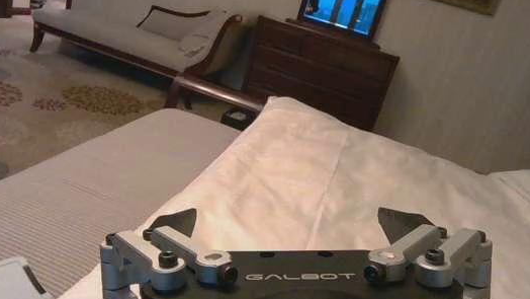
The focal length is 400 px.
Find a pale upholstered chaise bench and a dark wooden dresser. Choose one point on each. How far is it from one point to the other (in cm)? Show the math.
Pale upholstered chaise bench: at (128, 40), depth ≈ 329.3 cm
Dark wooden dresser: at (322, 69), depth ≈ 317.8 cm
Difference across the image ≈ 160.4 cm
Depth difference = 329.3 - 317.8 = 11.5 cm
Distance = sqrt(difference across the image^2 + depth difference^2) = sqrt(160.4^2 + 11.5^2) = 160.8 cm
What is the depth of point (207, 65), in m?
3.152
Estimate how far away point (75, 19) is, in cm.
336.6
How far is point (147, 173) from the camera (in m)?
1.228
